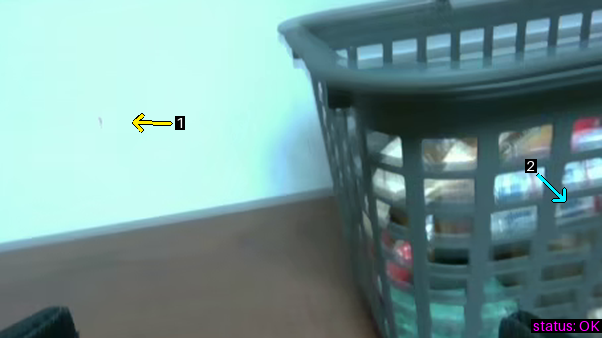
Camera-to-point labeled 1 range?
603 millimeters

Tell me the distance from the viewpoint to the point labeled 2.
228 millimeters

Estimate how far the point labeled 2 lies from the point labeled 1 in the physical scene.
536 millimeters

